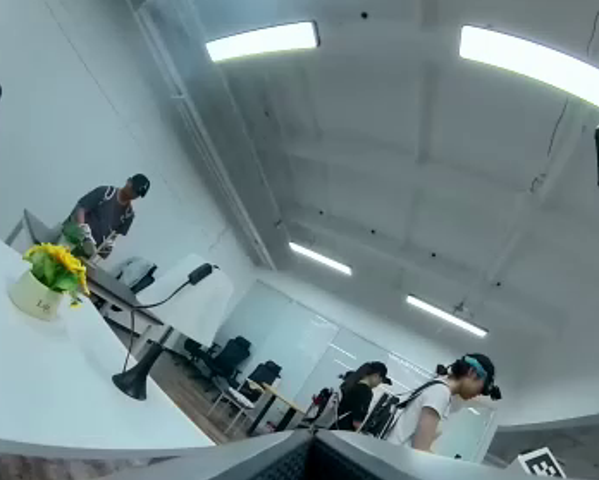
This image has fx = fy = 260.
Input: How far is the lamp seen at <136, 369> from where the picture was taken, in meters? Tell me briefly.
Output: Roughly 0.52 m from the viewpoint.
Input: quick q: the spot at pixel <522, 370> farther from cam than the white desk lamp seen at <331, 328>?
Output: I'd need a view that shows the white desk lamp, and this one doesn't.
